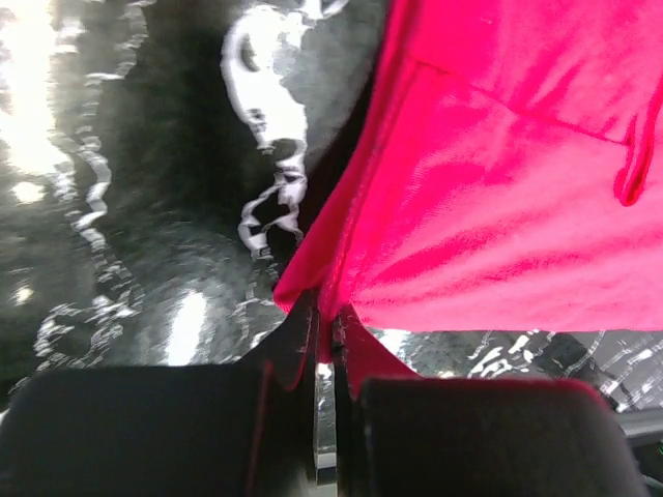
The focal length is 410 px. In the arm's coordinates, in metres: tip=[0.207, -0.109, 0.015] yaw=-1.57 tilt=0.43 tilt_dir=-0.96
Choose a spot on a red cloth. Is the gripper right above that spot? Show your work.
Red cloth: pixel (495, 202)
Going straight down, the gripper lands at: (320, 289)
Error right in the picture ≈ 0.064 m
Error up in the picture ≈ 0.032 m
Picture right, in the arm's axes = (cos(yaw), sin(yaw)) = (cos(-1.57), sin(-1.57)) = (0.001, -1.000)
Picture up, in the arm's axes = (-sin(yaw), cos(yaw)) = (1.000, 0.001)
Move = error right * picture right + error up * picture up = 0.064 * (0.001, -1.000) + 0.032 * (1.000, 0.001) = (0.032, -0.064) m
Target = tip + move = (0.207, -0.109) + (0.032, -0.064) = (0.239, -0.173) m
Length of the move = sqrt(0.032^2 + (-0.064)^2) = 0.072 m
Lined up (within 0.02 m)? 0.072 >= 0.02, so no
